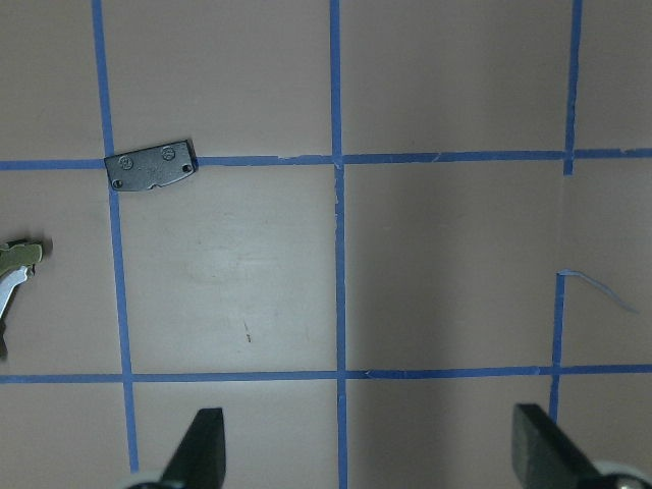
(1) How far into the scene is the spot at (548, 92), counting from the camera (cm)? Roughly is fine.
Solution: 49 cm
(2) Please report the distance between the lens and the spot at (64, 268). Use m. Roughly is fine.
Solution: 0.52 m
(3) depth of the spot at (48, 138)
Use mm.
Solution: 494 mm
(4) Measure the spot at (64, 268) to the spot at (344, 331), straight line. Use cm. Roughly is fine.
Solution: 31 cm
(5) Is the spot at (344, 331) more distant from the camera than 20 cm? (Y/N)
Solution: Y
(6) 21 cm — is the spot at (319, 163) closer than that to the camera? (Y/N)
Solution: N
